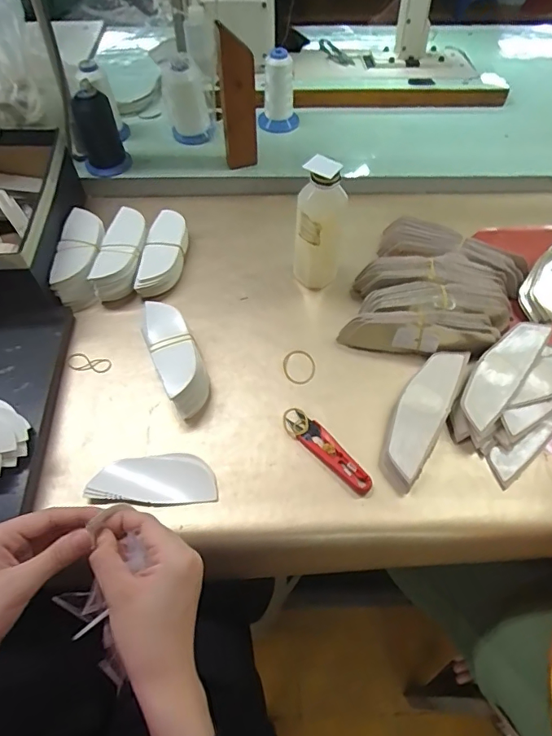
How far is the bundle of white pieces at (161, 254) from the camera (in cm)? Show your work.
Endpoints: (175, 211), (153, 298)
Physical span ≈ 12.5 cm
Span in pixels = sqrt((175 - 153)^2 + (298 - 211)^2) = 90 px
Focal length ≈ 480 px
Depth = focal length * physical span / span in pixels = 480 * 12.5 / 90 = 66.7 cm
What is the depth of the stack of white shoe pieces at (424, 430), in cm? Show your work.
Endpoints: (460, 352), (396, 490)
Physical span ≈ 17.2 cm
Span in pixels = sqrt((460 - 396)^2 + (490 - 352)^2) = 152 px
Depth = focal length * physical span / span in pixels = 480 * 17.2 / 152 = 54.3 cm
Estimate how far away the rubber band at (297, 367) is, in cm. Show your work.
Endpoints: (299, 349), (299, 385)
Physical span ≈ 4.4 cm
Span in pixels = 385 - 349 = 36 px
Depth = focal length * physical span / span in pixels = 480 * 4.4 / 36 = 58.7 cm
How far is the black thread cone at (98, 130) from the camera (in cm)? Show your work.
Endpoints: (82, 84), (118, 175)
Physical span ≈ 14.8 cm
Span in pixels = sqrt((118 - 82)^2 + (175 - 84)^2) = 98 px
Depth = focal length * physical span / span in pixels = 480 * 14.8 / 98 = 72.5 cm
